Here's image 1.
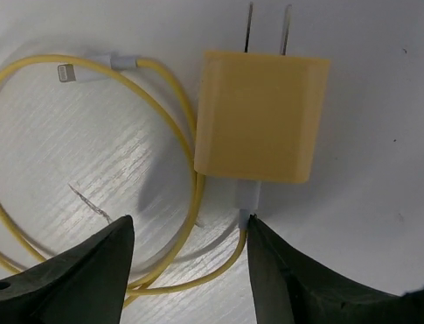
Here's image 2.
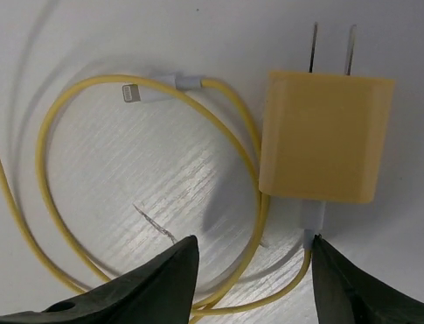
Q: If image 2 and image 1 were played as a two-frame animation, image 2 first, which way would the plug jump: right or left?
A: Left
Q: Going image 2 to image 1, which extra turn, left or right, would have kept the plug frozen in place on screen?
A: Left
